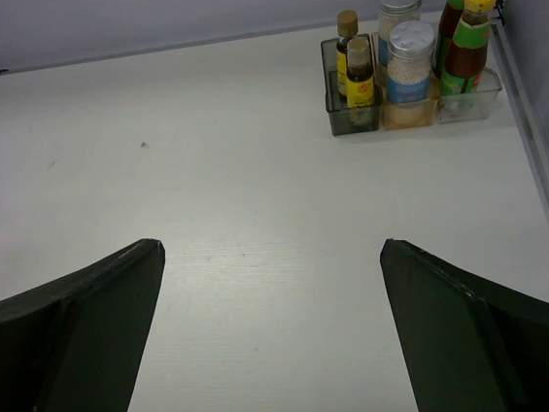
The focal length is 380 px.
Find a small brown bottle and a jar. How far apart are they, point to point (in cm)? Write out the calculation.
Small brown bottle: pixel (348, 17), depth ≈ 52.0 cm
Jar: pixel (411, 44), depth ≈ 47.9 cm
Gap in the image plane ≈ 8.8 cm
Depth gap = 52.0 - 47.9 = 4.1 cm
Distance = √(gap in the image plane² + depth gap²) = √(8.8² + 4.1²) = 9.7 cm
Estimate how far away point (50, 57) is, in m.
0.914
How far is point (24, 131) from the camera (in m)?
0.799
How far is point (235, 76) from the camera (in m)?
0.739
